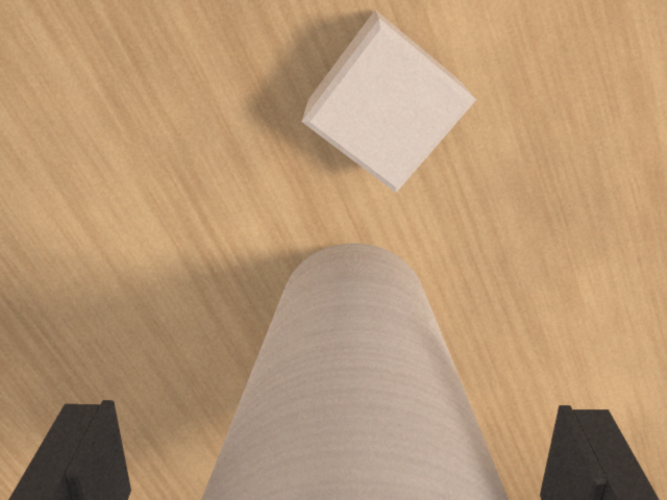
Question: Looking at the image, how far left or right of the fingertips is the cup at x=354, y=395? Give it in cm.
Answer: right by 0.3 centimetres

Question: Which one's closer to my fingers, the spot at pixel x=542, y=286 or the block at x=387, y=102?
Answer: the block at x=387, y=102

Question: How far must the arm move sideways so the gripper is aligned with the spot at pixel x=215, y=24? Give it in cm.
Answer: left by 3.2 centimetres

